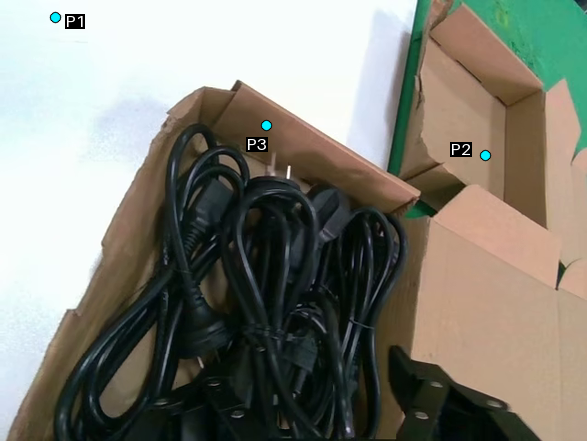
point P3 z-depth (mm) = 262
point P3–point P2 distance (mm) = 336
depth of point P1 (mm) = 250
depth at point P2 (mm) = 464
